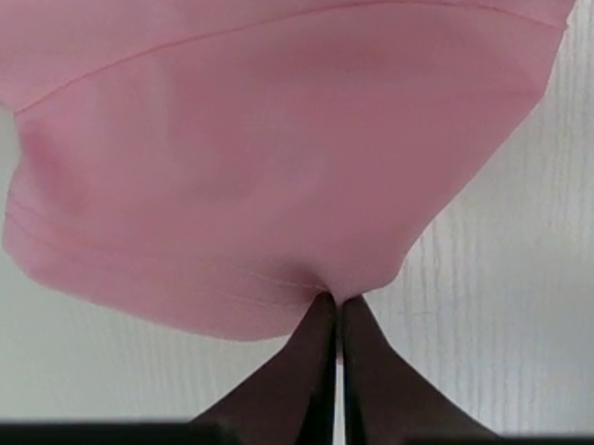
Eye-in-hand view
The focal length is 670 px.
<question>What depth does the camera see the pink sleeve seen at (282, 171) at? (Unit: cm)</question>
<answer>21.5 centimetres</answer>
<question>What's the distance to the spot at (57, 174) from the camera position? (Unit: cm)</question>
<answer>23.1 centimetres</answer>
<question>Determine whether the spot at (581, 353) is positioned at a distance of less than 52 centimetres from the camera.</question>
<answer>yes</answer>
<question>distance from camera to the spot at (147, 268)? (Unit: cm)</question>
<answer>24.0 centimetres</answer>
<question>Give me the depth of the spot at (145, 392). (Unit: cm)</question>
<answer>26.7 centimetres</answer>
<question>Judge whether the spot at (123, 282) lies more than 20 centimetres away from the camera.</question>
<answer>yes</answer>
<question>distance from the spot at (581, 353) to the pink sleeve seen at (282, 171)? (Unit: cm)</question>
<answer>12.4 centimetres</answer>
